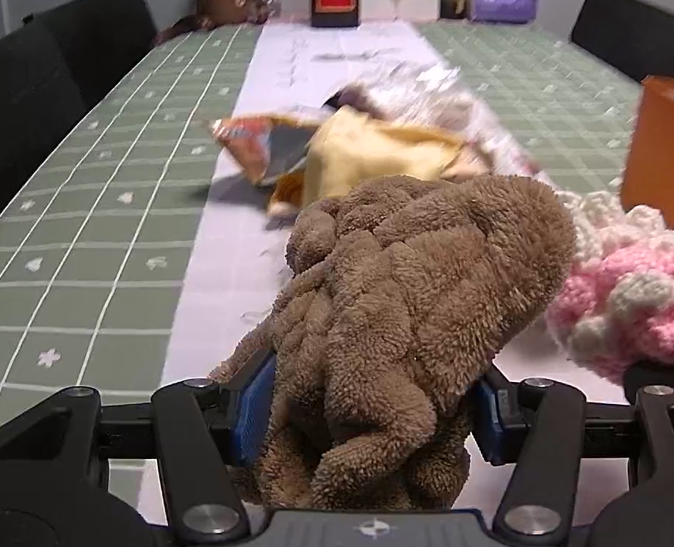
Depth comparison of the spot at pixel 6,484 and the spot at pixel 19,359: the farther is the spot at pixel 19,359.
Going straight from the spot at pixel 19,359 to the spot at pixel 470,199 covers 27.9 cm.
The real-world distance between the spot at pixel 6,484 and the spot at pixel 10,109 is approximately 57.4 cm.
